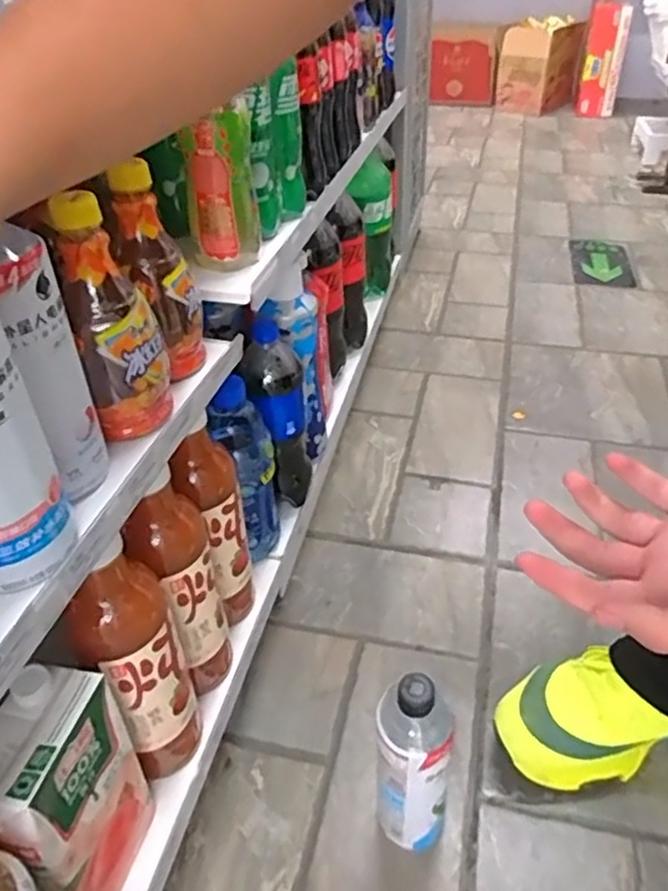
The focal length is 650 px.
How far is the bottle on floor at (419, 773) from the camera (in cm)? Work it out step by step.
Endpoints: (413, 672), (417, 853)
Physical span ≈ 16.2 cm
Apparent span = √((417 - 413)² + (853 - 672)²) = 181 px
Depth = focal length · physical span / apparent span = 650 · 16.2 / 181 = 58.2 cm
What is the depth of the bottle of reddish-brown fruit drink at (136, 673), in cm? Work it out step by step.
Endpoints: (91, 573), (193, 754)
Physical span ≈ 17.2 cm
Apparent span = √((193 - 91)² + (754 - 573)²) = 208 px
Depth = focal length · physical span / apparent span = 650 · 17.2 / 208 = 53.8 cm
